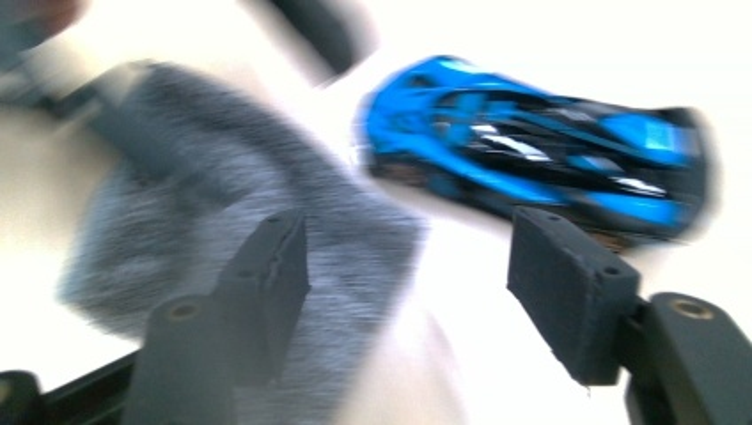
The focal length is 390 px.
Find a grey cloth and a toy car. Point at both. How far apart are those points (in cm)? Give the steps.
Grey cloth: pixel (160, 238), depth ≈ 17.6 cm
Toy car: pixel (504, 146), depth ≈ 16.5 cm
Gap in the image plane ≈ 15.9 cm
Depth gap = 17.6 - 16.5 = 1.1 cm
Distance = sqrt(gap in the image plane^2 + depth gap^2) = sqrt(15.9^2 + 1.1^2) = 15.9 cm
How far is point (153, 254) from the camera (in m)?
0.17
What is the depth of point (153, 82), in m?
0.20
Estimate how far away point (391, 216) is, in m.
0.18
